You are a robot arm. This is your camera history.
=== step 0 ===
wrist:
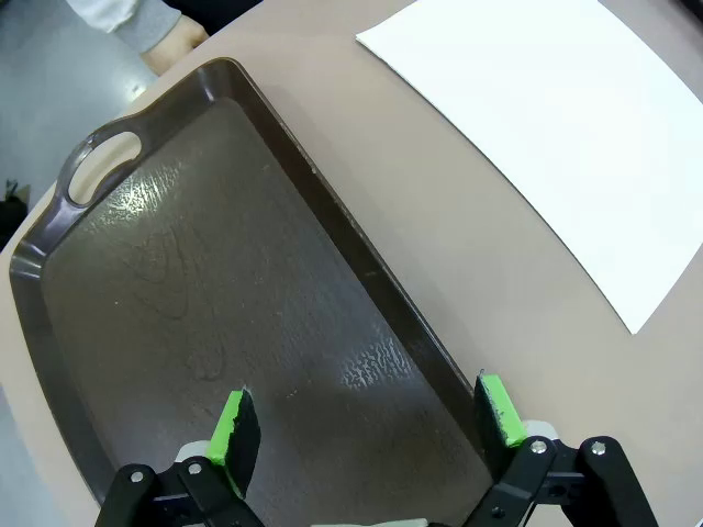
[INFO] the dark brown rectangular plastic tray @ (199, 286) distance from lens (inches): 10.1
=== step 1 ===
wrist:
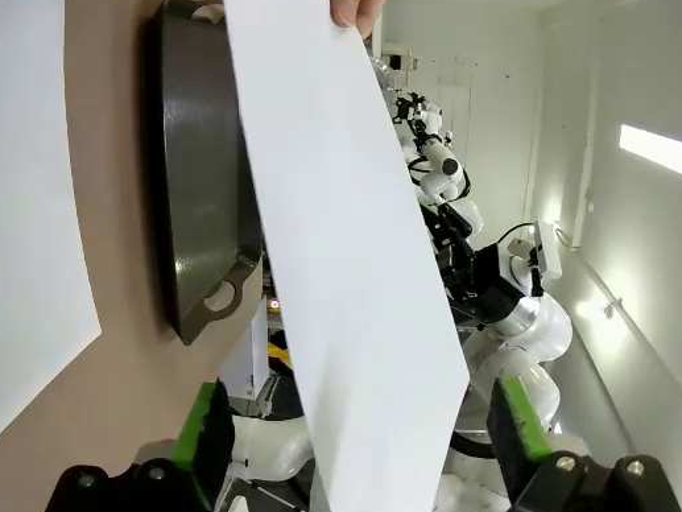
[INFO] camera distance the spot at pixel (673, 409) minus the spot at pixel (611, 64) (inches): -36.3
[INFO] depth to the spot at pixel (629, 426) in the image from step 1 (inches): 95.9
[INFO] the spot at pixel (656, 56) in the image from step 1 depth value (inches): 90.6
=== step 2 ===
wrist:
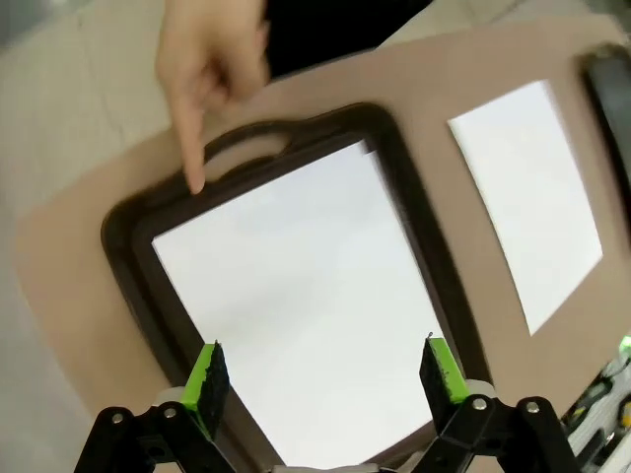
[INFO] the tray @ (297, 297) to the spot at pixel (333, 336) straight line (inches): 2.1
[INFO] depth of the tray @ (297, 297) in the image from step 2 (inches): 12.7
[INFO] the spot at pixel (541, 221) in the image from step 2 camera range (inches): 15.8
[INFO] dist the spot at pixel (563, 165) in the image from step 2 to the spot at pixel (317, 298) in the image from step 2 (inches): 15.7
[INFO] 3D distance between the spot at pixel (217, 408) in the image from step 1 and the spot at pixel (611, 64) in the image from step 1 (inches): 147.7
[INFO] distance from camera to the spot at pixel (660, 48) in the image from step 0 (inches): 9.4
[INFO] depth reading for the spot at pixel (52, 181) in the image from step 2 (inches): 39.6
